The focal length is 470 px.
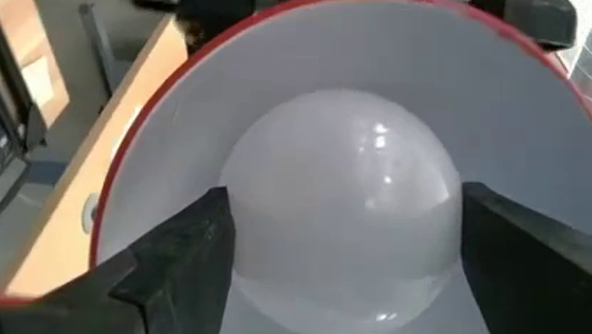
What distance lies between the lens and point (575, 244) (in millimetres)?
75

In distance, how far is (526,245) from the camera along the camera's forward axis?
0.254 ft

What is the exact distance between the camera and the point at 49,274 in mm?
758

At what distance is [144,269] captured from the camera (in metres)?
0.07

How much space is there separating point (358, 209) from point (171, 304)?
42 mm

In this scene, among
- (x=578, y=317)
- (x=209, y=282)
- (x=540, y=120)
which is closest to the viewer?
(x=578, y=317)

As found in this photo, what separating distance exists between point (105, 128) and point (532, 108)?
0.92 metres

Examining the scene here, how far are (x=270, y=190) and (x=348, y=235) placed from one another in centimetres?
1.8

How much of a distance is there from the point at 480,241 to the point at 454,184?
1.3 centimetres

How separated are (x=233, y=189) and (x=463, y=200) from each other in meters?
0.05

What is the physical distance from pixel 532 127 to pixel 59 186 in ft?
2.73

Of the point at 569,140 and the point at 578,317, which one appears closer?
the point at 578,317

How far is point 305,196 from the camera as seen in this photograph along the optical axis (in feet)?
0.31

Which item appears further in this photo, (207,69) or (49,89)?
(49,89)

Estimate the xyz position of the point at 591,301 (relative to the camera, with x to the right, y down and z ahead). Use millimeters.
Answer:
(39, 18, 62)

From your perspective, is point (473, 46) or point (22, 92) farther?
point (22, 92)

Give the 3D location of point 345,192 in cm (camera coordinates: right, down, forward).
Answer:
(1.0, 0.5, 9.4)

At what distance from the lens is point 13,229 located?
0.71 m

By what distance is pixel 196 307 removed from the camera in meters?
0.08

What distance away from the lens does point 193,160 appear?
0.11 meters

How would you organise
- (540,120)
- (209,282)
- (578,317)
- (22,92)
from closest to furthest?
1. (578,317)
2. (209,282)
3. (540,120)
4. (22,92)

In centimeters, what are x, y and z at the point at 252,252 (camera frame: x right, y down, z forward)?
(-0.9, 1.8, 10.0)

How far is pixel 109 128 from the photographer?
93.1cm
